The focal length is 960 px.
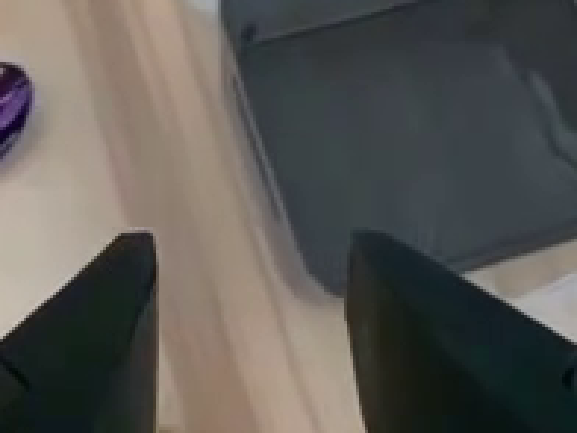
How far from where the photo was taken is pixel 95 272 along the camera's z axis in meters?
0.093

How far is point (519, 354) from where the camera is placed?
0.262 ft

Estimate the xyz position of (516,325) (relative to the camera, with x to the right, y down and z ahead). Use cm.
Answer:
(1.9, 0.9, 8.5)

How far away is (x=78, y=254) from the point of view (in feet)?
1.324

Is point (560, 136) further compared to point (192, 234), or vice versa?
point (560, 136)

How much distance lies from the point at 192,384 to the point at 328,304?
0.066 meters

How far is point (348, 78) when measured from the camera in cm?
43.9

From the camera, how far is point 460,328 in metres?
0.085

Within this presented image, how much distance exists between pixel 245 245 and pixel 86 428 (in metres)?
0.354

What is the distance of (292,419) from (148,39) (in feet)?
0.577

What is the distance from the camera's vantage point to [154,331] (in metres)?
0.091

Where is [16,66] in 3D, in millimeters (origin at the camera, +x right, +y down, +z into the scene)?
(-122, -67, 414)

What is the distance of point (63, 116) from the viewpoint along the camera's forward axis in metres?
0.414

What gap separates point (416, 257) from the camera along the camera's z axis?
10.1cm

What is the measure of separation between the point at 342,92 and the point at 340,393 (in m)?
0.131

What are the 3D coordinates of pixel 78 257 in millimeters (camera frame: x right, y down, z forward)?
(-90, 17, 404)

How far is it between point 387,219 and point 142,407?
34.6cm

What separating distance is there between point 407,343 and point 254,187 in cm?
33.4

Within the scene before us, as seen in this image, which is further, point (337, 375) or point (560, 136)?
point (560, 136)

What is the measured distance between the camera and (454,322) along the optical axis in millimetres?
85
